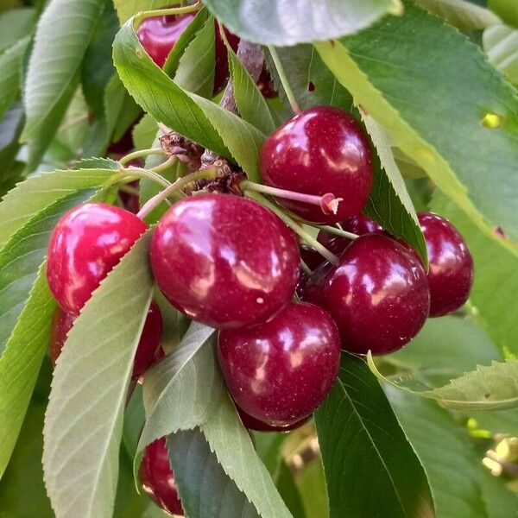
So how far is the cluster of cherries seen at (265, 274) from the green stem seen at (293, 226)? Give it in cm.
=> ~2.3 cm.
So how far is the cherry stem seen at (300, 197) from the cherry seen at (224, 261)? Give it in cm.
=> ~2.1 cm.
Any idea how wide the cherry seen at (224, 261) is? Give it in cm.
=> ~2.7 cm.
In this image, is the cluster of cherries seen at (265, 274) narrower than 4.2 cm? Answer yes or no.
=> No.
